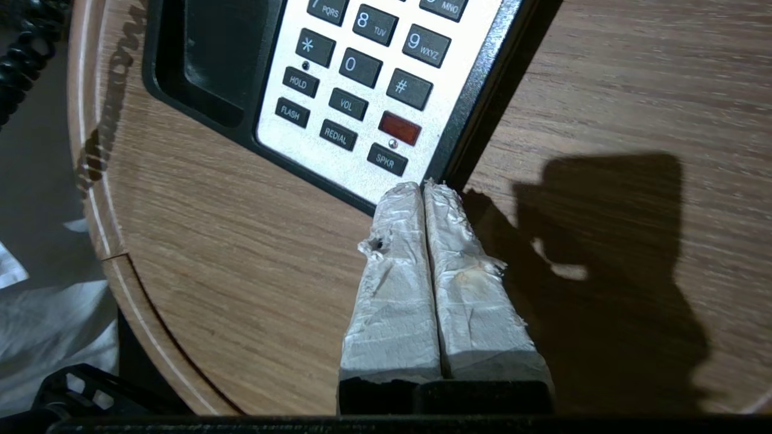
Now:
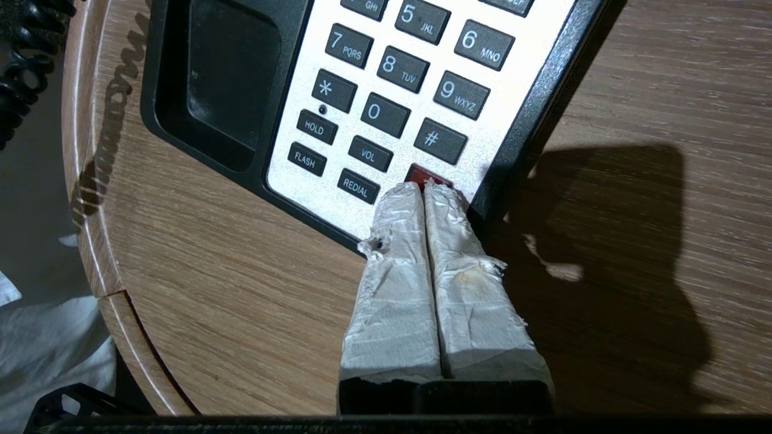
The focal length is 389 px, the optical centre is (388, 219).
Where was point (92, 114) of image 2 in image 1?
[96, 87]
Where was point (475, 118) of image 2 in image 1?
[439, 67]
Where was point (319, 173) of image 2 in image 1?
[304, 125]
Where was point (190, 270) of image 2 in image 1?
[188, 231]
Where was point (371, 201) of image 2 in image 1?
[350, 150]
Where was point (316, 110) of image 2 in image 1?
[299, 66]
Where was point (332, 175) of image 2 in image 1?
[315, 126]
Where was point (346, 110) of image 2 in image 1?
[326, 64]
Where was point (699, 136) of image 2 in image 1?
[643, 84]
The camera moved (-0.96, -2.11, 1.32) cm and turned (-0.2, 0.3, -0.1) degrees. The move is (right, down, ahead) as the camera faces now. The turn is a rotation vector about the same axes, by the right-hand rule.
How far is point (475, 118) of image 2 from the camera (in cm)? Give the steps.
Match in image 1: (439, 67)
Lens distortion: small
With the camera's turn undone = (439, 67) rotated by (0.2, -0.3, 0.1) degrees = (437, 66)
Shift in y = 66 - 118 = -52 px
Pixels from centre = 66 - 219 = -153 px
Depth = (focal length · move down - pixels from centre · move ahead) / shift = (389 · (-2.11) - (-153) · 1.32) / (-52) = (-820.79 - (-201.96)) / (-52) = -618.83 / (-52) = 11.9 cm
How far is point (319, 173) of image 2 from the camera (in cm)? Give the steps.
Match in image 1: (304, 125)
Lens distortion: small
With the camera's turn undone = (304, 125) rotated by (0.2, -0.3, 0.1) degrees = (302, 123)
Shift in y = 123 - 173 = -50 px
Pixels from centre = 123 - 219 = -96 px
Depth = (focal length · move down - pixels from centre · move ahead) / shift = (389 · (-2.11) - (-96) · 1.32) / (-50) = (-820.79 - (-126.72)) / (-50) = -694.07 / (-50) = 13.9 cm
